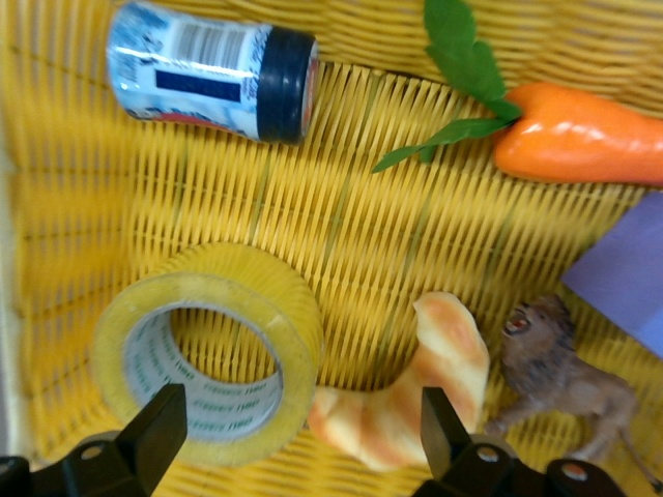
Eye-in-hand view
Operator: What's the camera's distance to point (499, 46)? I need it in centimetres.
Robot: 16.1 centimetres
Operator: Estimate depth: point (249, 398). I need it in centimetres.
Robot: 23.6 centimetres
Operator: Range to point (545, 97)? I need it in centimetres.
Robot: 16.5 centimetres
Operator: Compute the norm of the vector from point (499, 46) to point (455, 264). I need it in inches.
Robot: 4.3 inches
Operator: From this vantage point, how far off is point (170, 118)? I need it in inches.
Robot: 6.8 inches
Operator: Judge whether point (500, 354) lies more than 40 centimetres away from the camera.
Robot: nope
